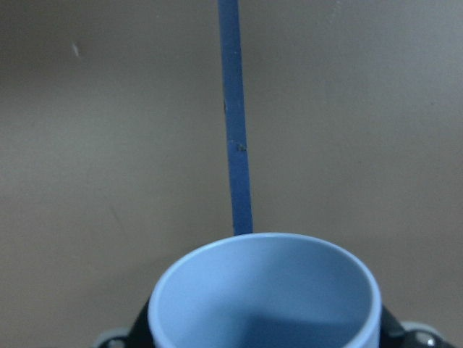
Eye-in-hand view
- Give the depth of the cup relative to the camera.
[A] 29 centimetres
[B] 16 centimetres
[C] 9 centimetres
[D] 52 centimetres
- [B]
